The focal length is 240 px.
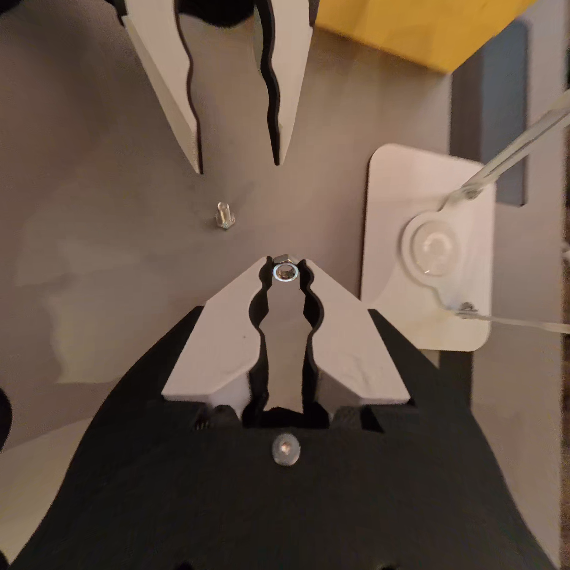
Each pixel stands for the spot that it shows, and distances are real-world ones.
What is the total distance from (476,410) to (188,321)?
353mm

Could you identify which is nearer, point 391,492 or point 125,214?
point 391,492

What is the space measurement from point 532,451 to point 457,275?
0.243m

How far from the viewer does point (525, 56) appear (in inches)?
12.57

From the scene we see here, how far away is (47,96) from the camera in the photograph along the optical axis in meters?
0.208

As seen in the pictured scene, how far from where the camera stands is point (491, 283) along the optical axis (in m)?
0.292

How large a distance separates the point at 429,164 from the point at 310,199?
151 millimetres

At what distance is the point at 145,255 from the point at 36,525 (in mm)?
238

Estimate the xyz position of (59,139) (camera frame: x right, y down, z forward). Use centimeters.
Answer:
(-19.7, -12.8, 20.9)

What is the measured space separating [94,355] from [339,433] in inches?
9.40

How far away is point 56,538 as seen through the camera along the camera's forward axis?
0.135 ft

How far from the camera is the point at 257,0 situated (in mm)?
116

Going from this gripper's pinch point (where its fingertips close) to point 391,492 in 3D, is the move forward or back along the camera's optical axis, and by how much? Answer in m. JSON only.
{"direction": "back", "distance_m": 0.109}

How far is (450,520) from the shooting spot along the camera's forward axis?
4.1cm

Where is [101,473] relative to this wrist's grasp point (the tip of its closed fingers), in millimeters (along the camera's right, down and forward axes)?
(-38, 53, -104)

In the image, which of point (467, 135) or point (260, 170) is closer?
point (260, 170)

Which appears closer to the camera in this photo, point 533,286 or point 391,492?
point 391,492

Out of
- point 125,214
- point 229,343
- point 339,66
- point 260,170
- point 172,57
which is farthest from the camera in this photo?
point 339,66

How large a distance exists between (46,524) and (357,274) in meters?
0.255

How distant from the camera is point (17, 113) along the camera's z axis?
20.3 cm

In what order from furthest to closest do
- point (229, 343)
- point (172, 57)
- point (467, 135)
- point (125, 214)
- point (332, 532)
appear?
1. point (467, 135)
2. point (125, 214)
3. point (172, 57)
4. point (229, 343)
5. point (332, 532)

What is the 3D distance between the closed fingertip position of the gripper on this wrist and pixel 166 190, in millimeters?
154

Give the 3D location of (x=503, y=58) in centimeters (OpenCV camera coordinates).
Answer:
(28.5, -29.5, 31.2)

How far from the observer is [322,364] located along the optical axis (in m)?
0.072

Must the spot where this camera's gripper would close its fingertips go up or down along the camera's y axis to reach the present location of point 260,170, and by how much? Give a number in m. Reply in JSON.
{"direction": "up", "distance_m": 0.103}

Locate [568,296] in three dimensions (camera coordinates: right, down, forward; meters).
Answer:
(1.442, 0.057, 1.216)

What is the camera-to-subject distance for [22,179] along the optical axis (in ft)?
0.665
